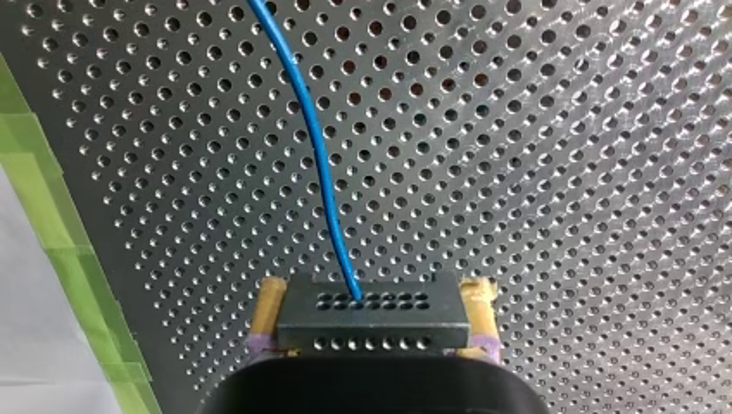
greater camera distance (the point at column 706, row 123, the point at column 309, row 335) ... the point at column 706, row 123
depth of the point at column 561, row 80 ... 324 millimeters
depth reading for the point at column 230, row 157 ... 360 millimeters
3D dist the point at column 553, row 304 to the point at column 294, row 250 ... 212 millimeters
